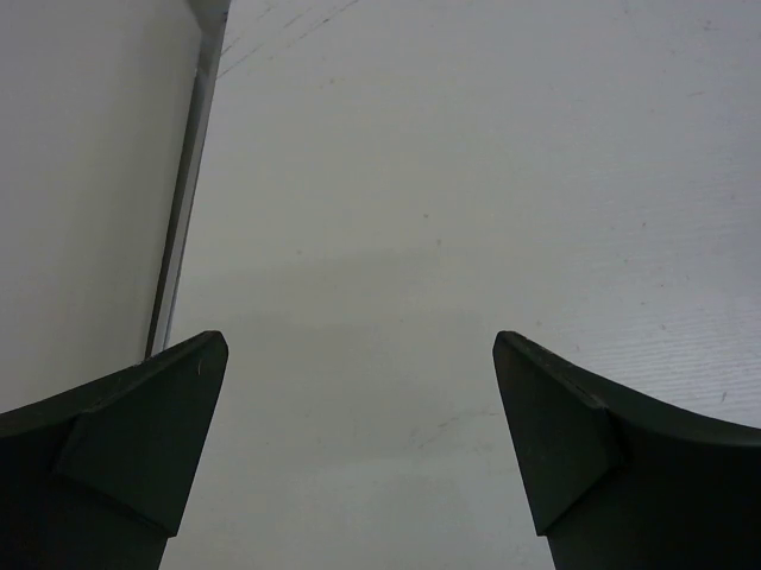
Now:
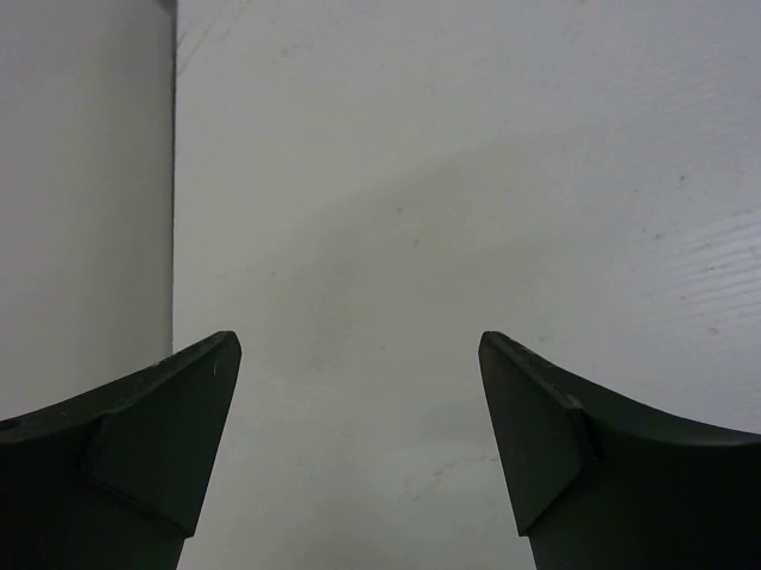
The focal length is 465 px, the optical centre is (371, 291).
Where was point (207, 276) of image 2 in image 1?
[224, 246]
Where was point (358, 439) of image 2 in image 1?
[369, 396]
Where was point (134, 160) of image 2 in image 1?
[148, 140]
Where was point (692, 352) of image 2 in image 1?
[648, 339]
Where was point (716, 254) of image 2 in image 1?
[665, 276]
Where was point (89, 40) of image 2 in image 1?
[135, 26]
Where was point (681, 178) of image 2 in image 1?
[643, 224]
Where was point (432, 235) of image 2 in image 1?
[453, 238]
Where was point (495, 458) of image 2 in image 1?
[495, 413]
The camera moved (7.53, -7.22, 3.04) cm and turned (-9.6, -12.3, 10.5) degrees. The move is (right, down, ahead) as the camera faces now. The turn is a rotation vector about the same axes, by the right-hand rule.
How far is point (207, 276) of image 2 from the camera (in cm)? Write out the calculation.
In image 1: (224, 246)
Lens distortion: small
Corrected for the turn = (224, 246) rotated by (9.6, 12.3, -10.5) degrees = (313, 188)
Parallax in x = 313 - 207 = 106 px
Pixels from centre = 313 - 371 = -58 px
Depth = (focal length × move right - pixels from centre × move ahead) / parallax = (465 × 7.53 - (-58) × 3.04) / 106 = (3501.45 - (-176.32)) / 106 = 3677.77 / 106 = 34.7 cm
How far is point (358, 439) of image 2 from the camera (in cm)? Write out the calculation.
In image 1: (369, 396)
Lens distortion: small
Corrected for the turn = (369, 396) rotated by (9.6, 12.3, -10.5) degrees = (481, 308)
Parallax in y = 308 - 439 = -131 px
Pixels from centre = 308 - 291 = 17 px
Depth = (focal length × move down - pixels from centre × move ahead) / parallax = (465 × (-7.22) - 17 × 3.04) / (-131) = (-3357.3 - 51.68) / (-131) = -3408.98 / (-131) = 26.0 cm
